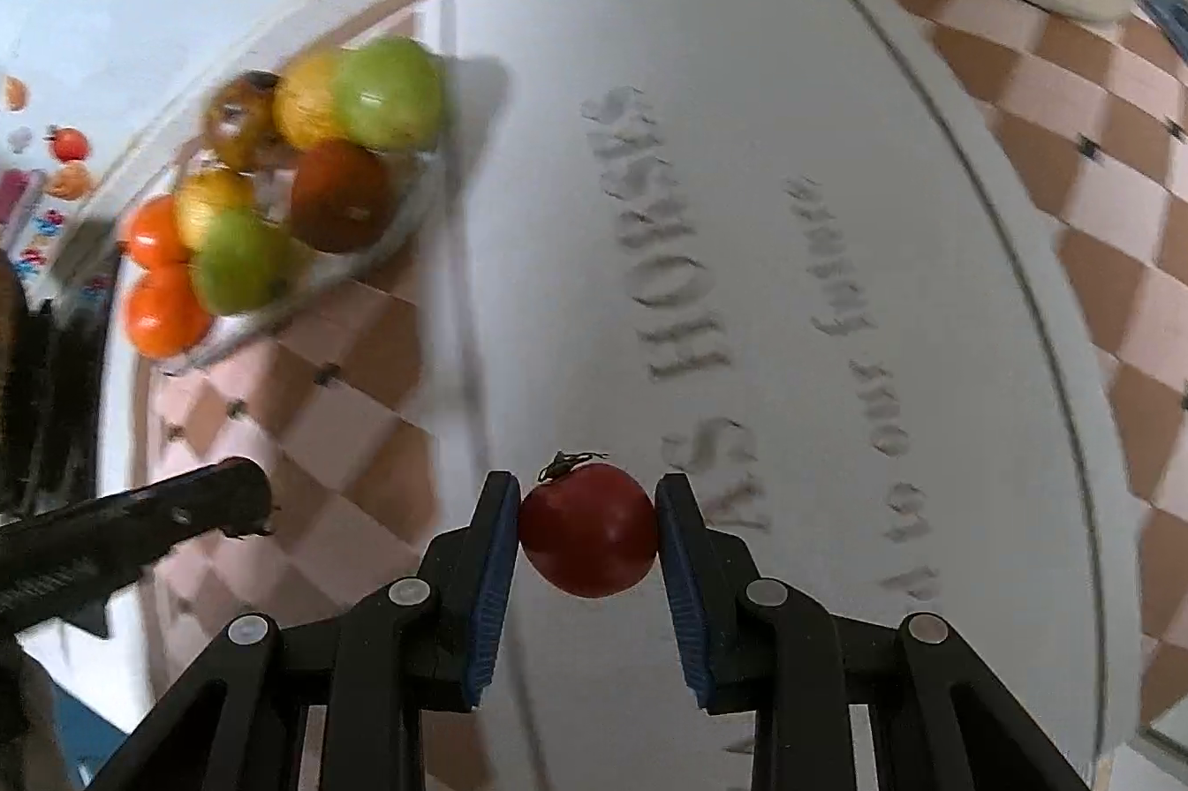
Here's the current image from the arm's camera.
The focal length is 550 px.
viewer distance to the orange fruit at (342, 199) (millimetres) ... 211
